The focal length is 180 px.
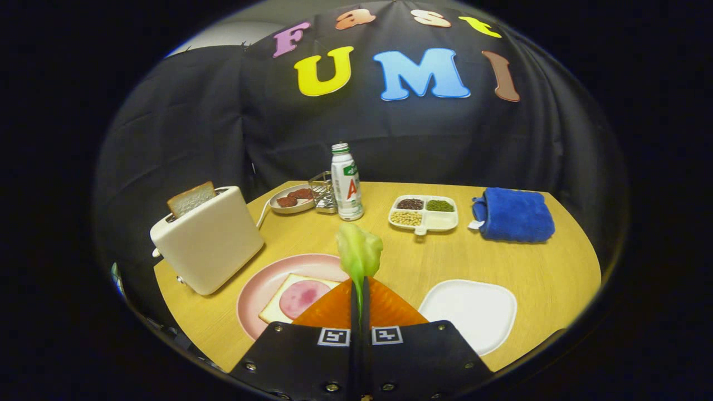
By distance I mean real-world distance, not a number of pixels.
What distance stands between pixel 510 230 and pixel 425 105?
1.880 feet

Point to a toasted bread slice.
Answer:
(190, 198)

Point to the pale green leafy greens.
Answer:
[359,252]

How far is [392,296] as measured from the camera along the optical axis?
0.105 metres

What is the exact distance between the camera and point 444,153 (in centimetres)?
62.1

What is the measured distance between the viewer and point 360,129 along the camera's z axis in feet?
2.277

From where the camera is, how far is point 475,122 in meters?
0.512

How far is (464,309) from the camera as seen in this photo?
17.9 centimetres

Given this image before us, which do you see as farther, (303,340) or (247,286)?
(247,286)

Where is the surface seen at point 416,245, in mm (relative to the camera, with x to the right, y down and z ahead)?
(109, 85, 342)

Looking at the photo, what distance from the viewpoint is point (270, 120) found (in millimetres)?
798

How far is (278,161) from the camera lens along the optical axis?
916 mm

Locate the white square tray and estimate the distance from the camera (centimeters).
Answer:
[473, 312], 17.0 centimeters

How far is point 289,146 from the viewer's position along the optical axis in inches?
33.25

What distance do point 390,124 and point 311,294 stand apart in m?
0.688

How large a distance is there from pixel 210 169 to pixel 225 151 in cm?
15.4

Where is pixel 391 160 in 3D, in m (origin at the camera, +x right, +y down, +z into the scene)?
(0.126, -0.219, 0.711)

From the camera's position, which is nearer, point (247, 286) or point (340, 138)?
point (247, 286)

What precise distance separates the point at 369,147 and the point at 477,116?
473 millimetres

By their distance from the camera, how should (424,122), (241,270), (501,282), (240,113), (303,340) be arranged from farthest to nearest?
(240,113) → (424,122) → (241,270) → (501,282) → (303,340)

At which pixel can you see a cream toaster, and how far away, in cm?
(209, 245), 23.2 cm

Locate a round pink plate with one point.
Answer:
[257,289]

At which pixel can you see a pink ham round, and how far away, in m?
[298, 296], 0.217 m
